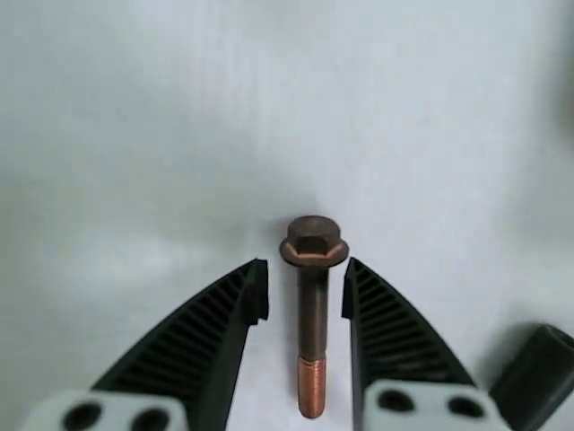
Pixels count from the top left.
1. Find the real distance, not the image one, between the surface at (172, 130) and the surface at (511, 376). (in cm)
I get 13.3 centimeters.
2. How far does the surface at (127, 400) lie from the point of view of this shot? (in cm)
About 7.3 centimeters.
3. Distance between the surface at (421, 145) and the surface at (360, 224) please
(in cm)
My estimate is 3.0 centimeters.
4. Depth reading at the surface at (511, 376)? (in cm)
Somewhere near 13.3 centimeters.
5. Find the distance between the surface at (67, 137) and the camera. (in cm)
Approximately 11.9 centimeters.
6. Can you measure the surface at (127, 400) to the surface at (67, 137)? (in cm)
approx 8.1 centimeters
